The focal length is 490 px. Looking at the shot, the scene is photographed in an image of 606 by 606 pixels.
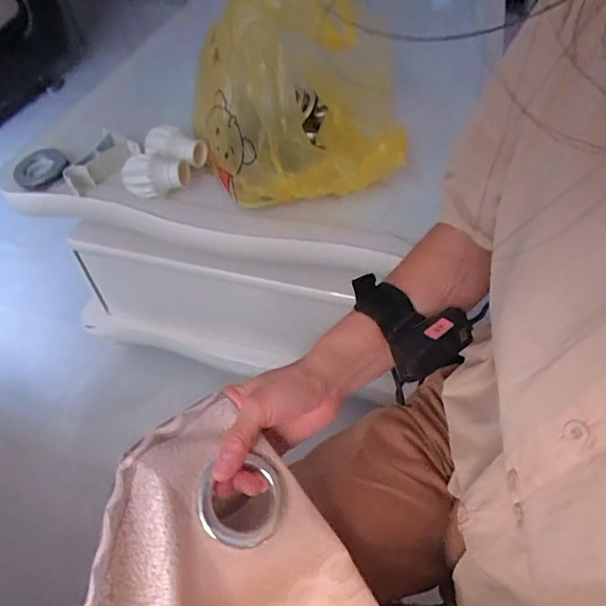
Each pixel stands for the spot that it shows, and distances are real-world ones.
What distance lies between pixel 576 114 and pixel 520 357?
0.122m

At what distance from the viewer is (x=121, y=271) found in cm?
83.2

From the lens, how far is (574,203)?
23.7 cm

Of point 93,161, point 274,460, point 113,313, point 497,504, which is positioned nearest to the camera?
point 497,504

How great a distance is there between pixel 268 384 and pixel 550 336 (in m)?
0.198

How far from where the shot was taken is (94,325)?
3.137ft

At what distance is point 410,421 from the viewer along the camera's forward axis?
44.0 cm

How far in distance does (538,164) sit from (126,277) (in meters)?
0.731

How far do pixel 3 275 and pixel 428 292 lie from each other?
1.147 meters

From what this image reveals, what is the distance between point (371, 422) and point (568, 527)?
0.218m

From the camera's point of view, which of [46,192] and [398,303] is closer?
[398,303]

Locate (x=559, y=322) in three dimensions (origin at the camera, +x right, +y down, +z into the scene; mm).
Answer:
(125, 9, 236)

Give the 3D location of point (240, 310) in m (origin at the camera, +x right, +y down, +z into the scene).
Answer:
(-0.102, 0.012, 0.792)

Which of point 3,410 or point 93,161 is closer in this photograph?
point 93,161

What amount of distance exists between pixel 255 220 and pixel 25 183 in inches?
13.06

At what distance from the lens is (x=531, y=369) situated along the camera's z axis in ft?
0.803

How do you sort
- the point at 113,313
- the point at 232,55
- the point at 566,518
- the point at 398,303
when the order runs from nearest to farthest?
1. the point at 566,518
2. the point at 398,303
3. the point at 232,55
4. the point at 113,313

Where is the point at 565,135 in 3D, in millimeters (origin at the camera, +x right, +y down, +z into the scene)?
(131, -83, 242)

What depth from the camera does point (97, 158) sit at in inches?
26.58

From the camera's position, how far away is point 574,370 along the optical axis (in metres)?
0.226

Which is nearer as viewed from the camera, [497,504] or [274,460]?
[497,504]

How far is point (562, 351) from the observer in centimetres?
23.1

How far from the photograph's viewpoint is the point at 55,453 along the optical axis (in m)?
0.936
